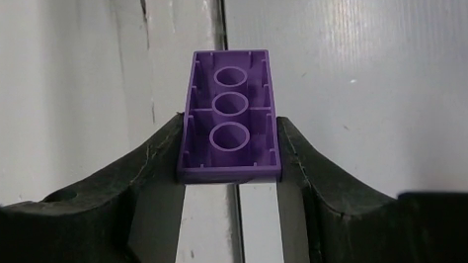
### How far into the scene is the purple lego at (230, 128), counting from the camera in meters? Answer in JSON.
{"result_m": 0.127}

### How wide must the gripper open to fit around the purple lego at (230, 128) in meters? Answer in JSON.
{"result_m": 0.031}

